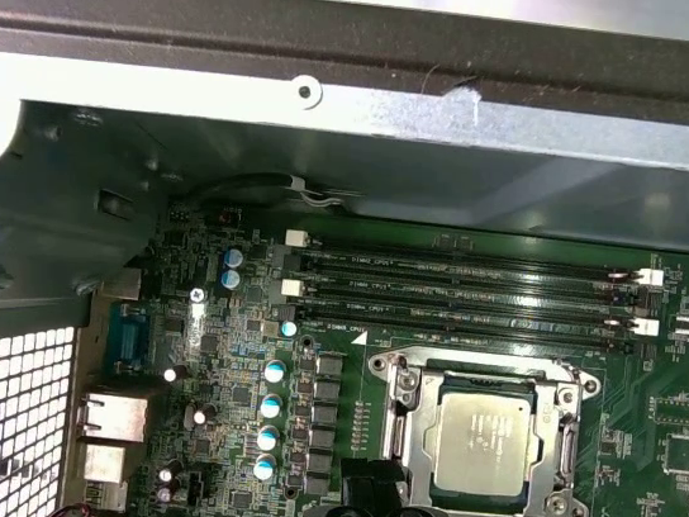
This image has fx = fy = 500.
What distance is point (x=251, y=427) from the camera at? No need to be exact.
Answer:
~22 cm
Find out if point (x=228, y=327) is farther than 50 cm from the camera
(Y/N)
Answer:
N
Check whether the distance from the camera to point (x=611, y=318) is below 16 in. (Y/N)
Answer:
Y
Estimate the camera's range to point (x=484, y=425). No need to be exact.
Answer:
~21 cm
